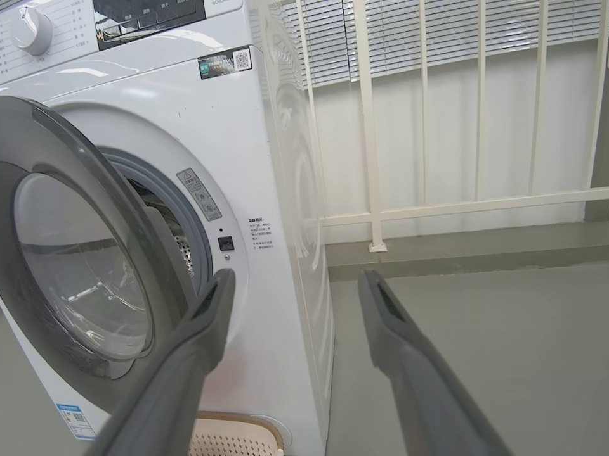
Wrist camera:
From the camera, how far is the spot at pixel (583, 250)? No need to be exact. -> 1125 mm.
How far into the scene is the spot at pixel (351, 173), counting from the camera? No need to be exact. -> 1416 mm.
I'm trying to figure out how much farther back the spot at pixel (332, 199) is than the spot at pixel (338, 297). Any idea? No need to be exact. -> 303 mm.
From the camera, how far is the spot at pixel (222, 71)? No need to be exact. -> 374 mm.
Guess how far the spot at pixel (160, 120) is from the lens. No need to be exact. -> 398 mm.
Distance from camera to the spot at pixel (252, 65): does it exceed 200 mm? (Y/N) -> Y.
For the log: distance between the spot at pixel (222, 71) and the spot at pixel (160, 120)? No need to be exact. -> 101 mm.
